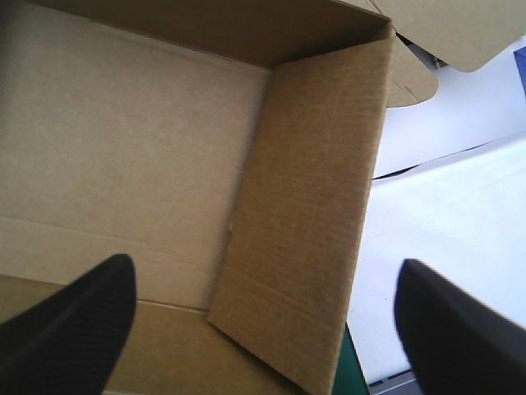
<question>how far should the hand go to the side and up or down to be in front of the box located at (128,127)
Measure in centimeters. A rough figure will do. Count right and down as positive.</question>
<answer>-9, -1</answer>
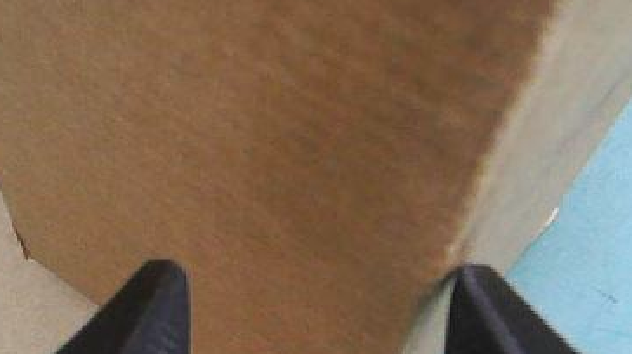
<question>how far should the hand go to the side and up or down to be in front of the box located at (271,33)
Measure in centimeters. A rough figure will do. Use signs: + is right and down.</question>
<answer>-1, -5</answer>
